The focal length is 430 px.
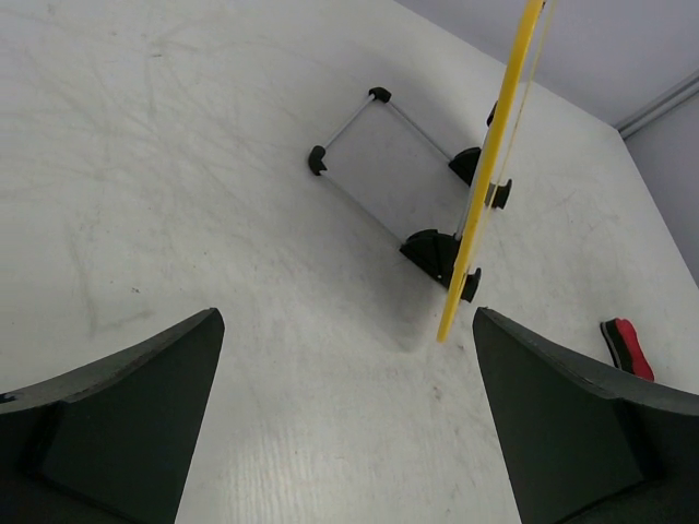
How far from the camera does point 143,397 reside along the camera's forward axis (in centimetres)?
9.4

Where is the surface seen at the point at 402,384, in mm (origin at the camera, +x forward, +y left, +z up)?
(294, -34, -79)

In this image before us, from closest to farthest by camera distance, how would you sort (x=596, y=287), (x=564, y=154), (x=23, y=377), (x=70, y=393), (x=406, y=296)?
(x=70, y=393)
(x=23, y=377)
(x=406, y=296)
(x=596, y=287)
(x=564, y=154)

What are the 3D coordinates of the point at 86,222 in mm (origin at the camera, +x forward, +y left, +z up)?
(231, 144, 25)

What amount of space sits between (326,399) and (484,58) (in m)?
0.591

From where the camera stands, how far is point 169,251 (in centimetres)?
24.7

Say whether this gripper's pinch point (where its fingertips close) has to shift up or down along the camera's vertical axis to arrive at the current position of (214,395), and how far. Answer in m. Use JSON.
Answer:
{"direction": "down", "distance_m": 0.049}

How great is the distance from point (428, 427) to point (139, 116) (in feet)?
0.925

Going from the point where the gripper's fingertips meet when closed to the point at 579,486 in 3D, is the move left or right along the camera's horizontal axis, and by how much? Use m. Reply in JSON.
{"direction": "right", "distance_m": 0.046}

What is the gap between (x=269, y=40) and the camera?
38.2 centimetres

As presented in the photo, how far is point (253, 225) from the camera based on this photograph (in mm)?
287

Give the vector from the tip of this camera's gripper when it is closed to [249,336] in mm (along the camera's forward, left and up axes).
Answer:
(100, 58, -22)

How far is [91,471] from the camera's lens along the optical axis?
7.6cm

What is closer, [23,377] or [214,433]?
[23,377]

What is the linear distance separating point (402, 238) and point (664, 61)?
73.2 cm

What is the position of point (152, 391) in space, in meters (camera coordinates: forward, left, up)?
(0.098, 0.046, -0.028)

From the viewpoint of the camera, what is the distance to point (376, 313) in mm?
309

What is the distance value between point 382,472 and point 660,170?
868 mm

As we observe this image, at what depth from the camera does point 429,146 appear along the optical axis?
448 millimetres

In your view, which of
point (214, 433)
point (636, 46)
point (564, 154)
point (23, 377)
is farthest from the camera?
point (636, 46)

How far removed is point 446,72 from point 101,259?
1.575ft

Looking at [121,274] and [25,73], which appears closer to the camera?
[121,274]

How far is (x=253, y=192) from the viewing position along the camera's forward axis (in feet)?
0.978

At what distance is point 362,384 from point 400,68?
0.372 meters

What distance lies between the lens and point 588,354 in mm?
438

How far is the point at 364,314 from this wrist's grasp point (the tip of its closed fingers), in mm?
154

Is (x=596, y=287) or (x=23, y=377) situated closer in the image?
(x=23, y=377)
